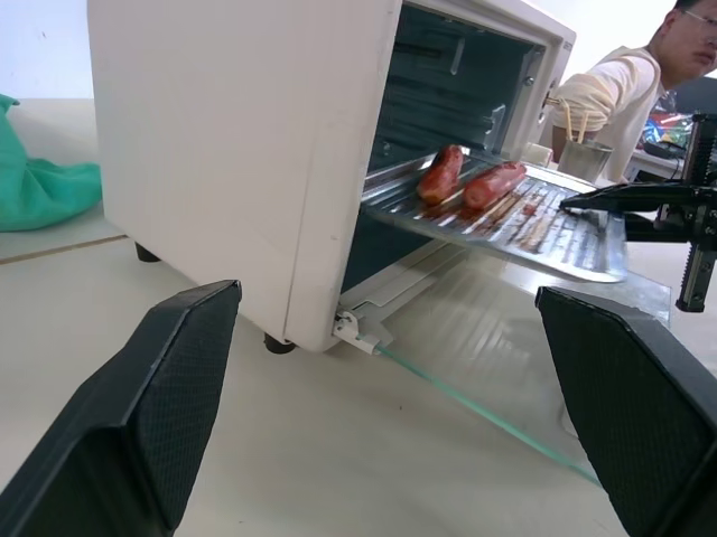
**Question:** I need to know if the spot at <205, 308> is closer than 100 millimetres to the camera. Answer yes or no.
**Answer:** Yes.

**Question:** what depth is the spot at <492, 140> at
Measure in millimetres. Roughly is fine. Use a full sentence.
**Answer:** As far as I can tell, the spot at <492, 140> is 430 millimetres from the camera.

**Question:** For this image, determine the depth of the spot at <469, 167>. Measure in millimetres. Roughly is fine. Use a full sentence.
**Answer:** Seen from the camera, the spot at <469, 167> lies at a depth of 382 millimetres.

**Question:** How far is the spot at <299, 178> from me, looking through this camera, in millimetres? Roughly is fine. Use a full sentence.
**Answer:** The spot at <299, 178> appears at a camera distance of 179 millimetres.

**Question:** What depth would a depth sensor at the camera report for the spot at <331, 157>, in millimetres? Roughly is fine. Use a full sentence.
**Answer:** The distance between the lens and the spot at <331, 157> is 167 millimetres.

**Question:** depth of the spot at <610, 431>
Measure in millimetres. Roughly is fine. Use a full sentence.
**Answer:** The camera sees the spot at <610, 431> at a depth of 74 millimetres.

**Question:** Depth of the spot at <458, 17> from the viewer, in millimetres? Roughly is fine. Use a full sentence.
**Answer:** From the viewpoint of this photo, the spot at <458, 17> is 227 millimetres away.

